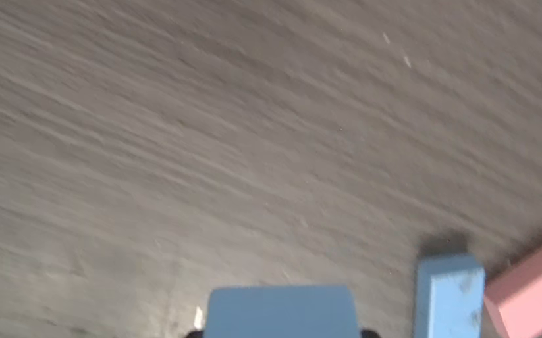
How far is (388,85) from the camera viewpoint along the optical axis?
7.68 inches

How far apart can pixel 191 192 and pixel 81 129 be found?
0.165 feet

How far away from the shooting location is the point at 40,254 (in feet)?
0.607

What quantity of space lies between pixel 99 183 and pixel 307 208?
90 millimetres

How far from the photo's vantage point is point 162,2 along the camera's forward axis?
0.166m

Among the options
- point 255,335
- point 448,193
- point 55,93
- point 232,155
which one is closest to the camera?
point 255,335

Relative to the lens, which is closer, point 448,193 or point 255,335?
point 255,335

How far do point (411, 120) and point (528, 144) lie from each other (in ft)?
0.217

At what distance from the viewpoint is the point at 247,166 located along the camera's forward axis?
0.193 metres

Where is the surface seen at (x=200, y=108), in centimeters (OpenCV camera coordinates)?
(-2.9, -2.4, 18.1)

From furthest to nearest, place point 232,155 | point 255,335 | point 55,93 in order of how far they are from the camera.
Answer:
point 232,155 > point 55,93 > point 255,335

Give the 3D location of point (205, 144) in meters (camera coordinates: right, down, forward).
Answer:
(-0.027, -0.011, 0.186)

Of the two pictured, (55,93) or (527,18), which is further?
(527,18)

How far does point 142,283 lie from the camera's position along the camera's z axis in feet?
0.651

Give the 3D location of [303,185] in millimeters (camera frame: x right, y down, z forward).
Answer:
(15, 6, 201)

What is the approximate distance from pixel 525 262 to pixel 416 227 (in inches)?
2.58

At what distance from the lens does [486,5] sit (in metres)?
0.194

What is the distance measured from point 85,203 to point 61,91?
4.4 cm

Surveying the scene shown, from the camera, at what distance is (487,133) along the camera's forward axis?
21.3cm

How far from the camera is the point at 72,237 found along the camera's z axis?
7.32 inches

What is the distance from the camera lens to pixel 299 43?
0.181 metres

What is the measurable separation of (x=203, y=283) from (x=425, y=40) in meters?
0.142

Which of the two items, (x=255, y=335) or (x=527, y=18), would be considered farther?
(x=527, y=18)
